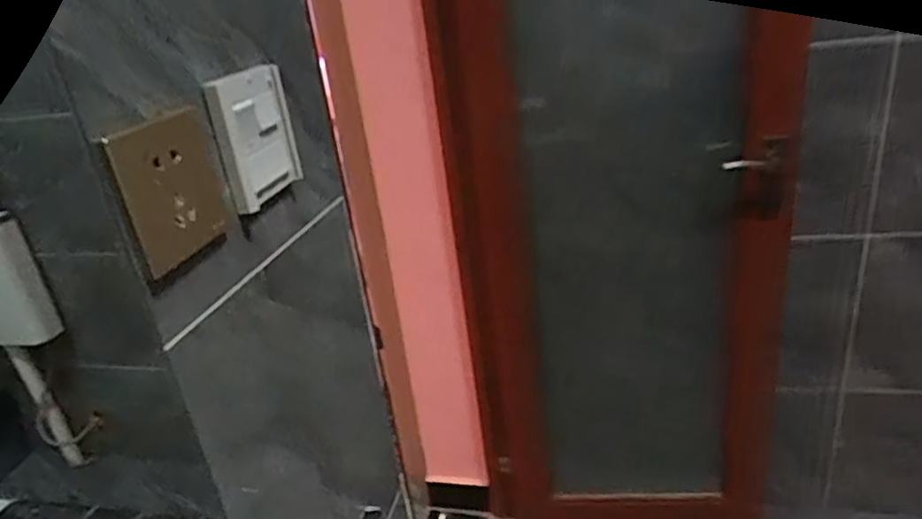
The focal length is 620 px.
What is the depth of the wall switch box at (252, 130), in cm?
49.0
